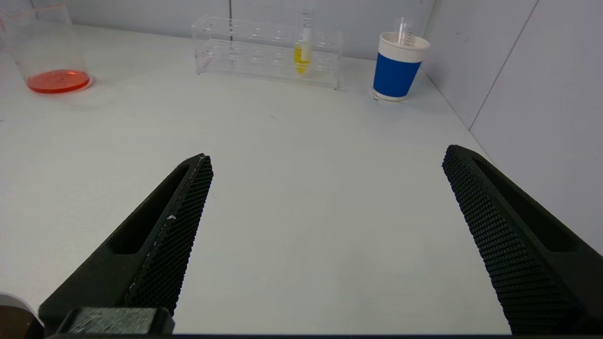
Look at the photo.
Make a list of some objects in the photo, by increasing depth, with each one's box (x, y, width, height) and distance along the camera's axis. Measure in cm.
clear beaker: [0, 1, 90, 92]; 36.8 cm
blue paper cup: [373, 32, 57, 69]; 46.5 cm

